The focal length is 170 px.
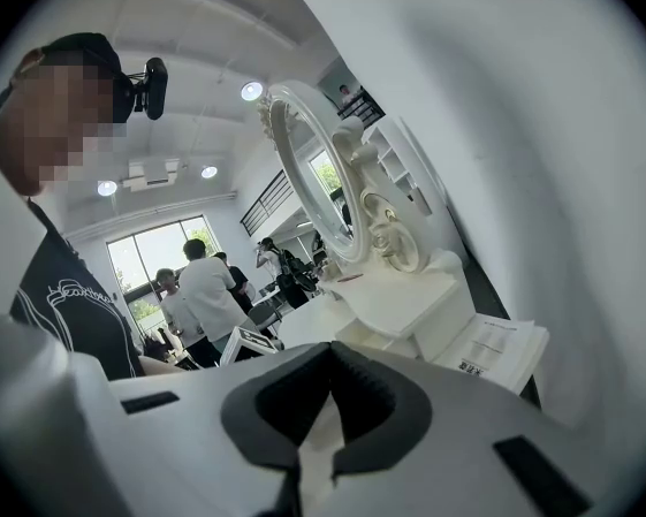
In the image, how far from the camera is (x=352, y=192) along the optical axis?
347 mm

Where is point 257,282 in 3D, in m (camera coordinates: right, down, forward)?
(-2.319, 0.851, 5.950)

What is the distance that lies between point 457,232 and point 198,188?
23.375 feet

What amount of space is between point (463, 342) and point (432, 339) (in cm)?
5.6

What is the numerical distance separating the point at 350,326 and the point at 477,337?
0.23 m

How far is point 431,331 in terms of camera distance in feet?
0.70

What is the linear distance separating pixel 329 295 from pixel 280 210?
4.92 metres

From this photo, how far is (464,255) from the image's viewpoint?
5.871ft

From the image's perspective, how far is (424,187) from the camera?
1.72 m

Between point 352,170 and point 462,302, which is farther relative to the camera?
point 352,170

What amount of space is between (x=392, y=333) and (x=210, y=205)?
7.07 m

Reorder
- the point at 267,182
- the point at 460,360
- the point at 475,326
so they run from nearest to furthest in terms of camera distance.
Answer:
the point at 460,360, the point at 475,326, the point at 267,182

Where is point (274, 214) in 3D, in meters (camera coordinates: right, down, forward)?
(-1.553, -1.400, 5.417)

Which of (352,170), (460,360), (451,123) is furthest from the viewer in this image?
(451,123)

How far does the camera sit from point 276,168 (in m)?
4.66

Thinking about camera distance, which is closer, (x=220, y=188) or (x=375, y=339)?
(x=375, y=339)

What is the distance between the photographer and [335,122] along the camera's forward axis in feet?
0.96

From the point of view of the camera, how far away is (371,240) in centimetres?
41.4

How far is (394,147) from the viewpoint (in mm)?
1683

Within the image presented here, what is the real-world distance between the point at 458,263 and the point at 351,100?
4577 mm

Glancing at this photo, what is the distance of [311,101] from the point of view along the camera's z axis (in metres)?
0.30

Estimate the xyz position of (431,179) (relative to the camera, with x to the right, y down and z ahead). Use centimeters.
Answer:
(125.6, -93.5, 172.6)

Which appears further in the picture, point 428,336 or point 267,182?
point 267,182
